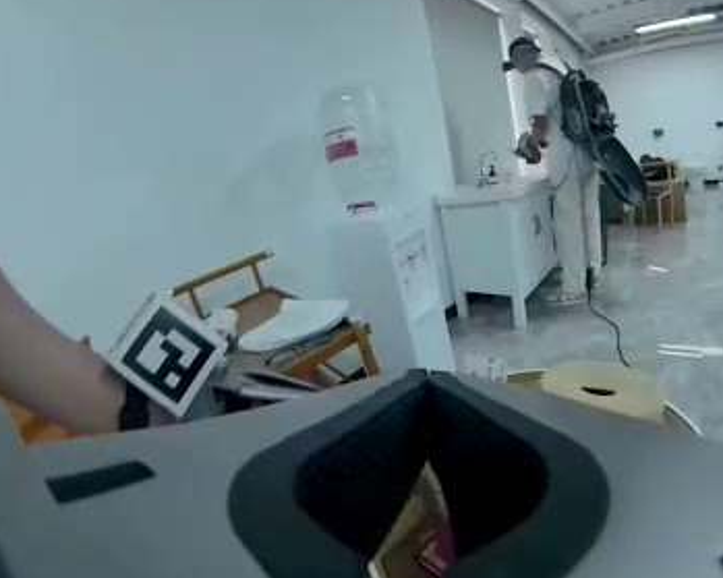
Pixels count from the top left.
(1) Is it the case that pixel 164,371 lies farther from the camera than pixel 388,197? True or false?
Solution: False.
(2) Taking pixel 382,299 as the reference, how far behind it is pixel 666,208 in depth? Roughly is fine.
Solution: 1.1 metres.
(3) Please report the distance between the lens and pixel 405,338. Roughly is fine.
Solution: 1.2 metres.
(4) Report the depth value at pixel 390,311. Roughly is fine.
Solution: 1.2 metres.
